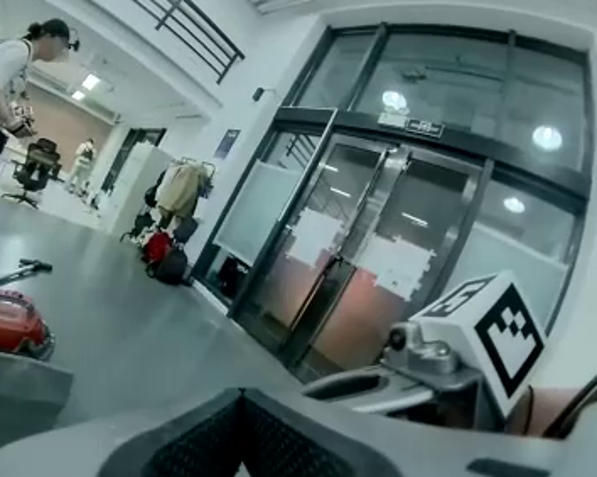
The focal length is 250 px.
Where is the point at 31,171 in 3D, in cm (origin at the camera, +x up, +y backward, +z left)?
(120.3, -258.2, 405.7)

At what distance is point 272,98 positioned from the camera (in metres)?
3.379

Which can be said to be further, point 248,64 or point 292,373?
point 248,64

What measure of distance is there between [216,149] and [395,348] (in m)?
3.827

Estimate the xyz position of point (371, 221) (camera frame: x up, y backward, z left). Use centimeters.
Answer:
(16.4, -248.3, -70.4)

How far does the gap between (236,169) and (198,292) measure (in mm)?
1763

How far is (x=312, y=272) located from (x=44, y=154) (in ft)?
13.891

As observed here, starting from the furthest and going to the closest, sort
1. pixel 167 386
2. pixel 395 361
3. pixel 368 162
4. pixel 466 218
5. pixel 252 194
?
1. pixel 252 194
2. pixel 368 162
3. pixel 466 218
4. pixel 167 386
5. pixel 395 361

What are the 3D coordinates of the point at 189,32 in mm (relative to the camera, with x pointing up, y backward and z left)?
(3294, -3192, 1511)

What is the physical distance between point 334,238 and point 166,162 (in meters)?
3.162

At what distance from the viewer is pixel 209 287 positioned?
124.71 inches

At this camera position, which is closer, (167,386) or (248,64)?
(167,386)

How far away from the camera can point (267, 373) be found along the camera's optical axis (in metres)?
2.070

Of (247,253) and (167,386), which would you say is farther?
(247,253)

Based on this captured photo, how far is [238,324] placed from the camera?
9.173ft

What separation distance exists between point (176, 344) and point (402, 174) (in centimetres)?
254.4

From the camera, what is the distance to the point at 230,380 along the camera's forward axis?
1.658 meters

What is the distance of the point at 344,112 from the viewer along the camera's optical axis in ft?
9.634

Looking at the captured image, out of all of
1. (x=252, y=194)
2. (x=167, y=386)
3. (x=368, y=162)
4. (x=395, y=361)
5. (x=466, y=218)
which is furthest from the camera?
(x=252, y=194)

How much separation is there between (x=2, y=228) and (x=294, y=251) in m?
3.011

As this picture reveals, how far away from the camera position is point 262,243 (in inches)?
118.87

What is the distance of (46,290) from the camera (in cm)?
117.7

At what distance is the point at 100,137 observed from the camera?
20.832 feet
